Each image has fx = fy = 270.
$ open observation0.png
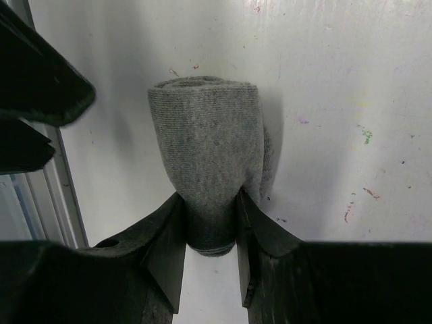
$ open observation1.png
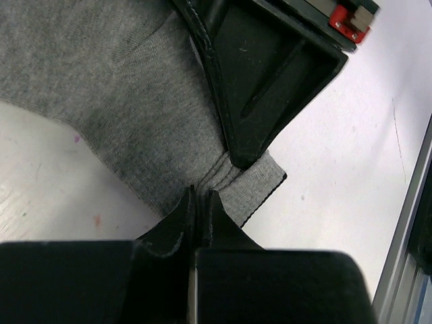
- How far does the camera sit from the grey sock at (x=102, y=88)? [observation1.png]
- around 136 mm
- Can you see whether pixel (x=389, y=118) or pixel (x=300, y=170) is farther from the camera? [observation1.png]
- pixel (x=389, y=118)
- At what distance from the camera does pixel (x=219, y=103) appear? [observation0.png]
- around 108 mm
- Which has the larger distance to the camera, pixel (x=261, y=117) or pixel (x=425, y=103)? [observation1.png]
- pixel (x=425, y=103)
